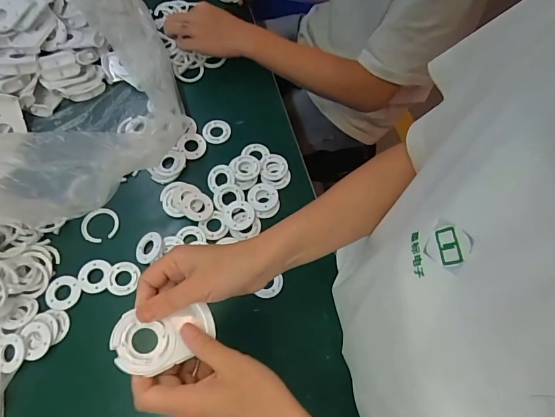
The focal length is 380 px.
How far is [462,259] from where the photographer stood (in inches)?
9.13

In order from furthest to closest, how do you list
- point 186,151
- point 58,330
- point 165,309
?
point 186,151
point 58,330
point 165,309

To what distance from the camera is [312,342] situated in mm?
484

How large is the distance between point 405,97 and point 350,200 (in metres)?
0.519

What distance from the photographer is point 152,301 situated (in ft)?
1.068

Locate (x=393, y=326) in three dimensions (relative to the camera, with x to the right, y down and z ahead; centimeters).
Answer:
(8.9, 9.0, 28.9)

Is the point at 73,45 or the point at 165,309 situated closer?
the point at 165,309

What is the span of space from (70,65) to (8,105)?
112 mm

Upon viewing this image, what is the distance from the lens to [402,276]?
27.3cm

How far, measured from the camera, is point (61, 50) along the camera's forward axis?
0.641 m

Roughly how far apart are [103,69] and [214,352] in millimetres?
560

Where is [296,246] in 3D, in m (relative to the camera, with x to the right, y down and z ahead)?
(0.018, 0.036, 0.356)

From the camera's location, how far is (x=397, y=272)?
0.930 ft

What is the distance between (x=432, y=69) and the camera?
1.233ft

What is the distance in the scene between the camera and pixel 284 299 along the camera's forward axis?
0.499 m

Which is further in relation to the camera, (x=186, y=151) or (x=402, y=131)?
(x=402, y=131)

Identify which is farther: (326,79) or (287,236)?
(326,79)

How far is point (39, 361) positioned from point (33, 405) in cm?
4.8

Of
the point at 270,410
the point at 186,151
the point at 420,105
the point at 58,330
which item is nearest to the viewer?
the point at 270,410

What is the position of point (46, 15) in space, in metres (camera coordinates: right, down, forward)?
(-0.395, -0.330, 0.647)

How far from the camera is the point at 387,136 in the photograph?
0.901 meters

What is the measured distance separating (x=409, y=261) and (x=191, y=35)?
20.66 inches

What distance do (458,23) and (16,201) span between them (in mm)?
654
